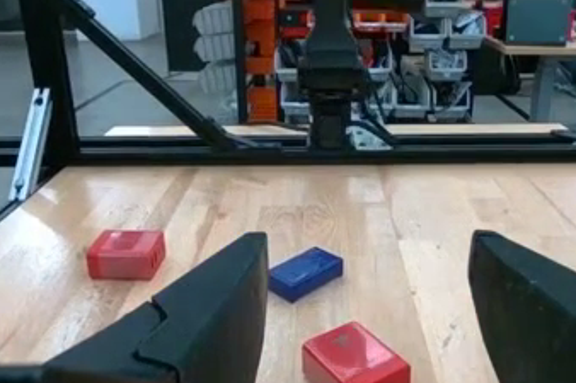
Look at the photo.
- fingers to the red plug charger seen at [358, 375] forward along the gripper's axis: 164 mm
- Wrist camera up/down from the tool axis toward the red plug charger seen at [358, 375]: Down
